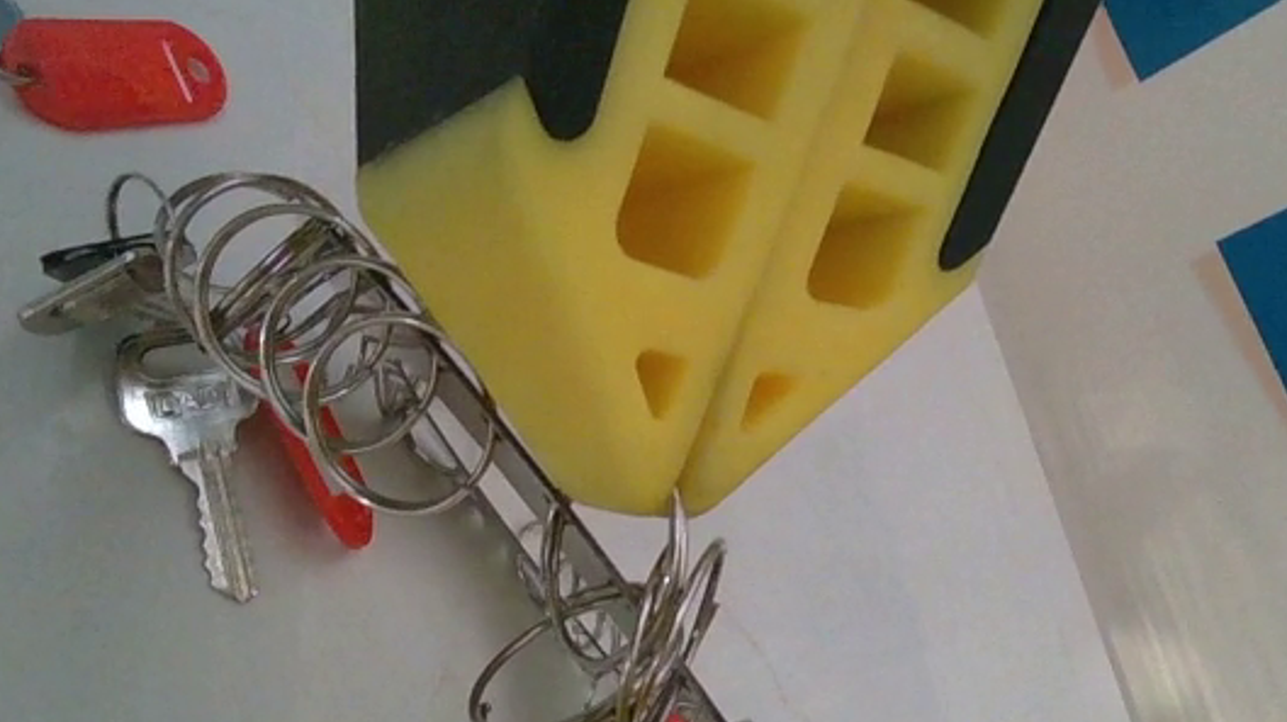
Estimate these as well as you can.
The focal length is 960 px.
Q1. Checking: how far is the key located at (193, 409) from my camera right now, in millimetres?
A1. ~182 millimetres

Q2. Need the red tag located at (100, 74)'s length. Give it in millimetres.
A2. ~44 millimetres

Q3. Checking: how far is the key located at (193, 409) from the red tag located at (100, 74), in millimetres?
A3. ~73 millimetres

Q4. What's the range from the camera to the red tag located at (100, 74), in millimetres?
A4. ~191 millimetres

